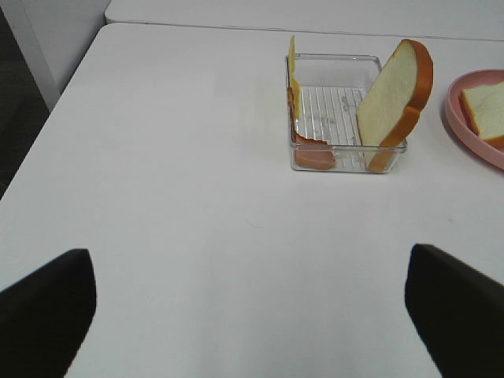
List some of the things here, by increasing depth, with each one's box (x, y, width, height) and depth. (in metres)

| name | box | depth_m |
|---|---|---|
| bread slice | [358, 39, 75, 133] | 0.440 |
| yellow cheese slice | [288, 35, 13, 84] | 0.511 |
| pink plate | [444, 69, 60, 100] | 0.518 |
| clear plastic basket | [286, 54, 121, 119] | 0.521 |
| bread slice | [461, 81, 43, 67] | 0.535 |

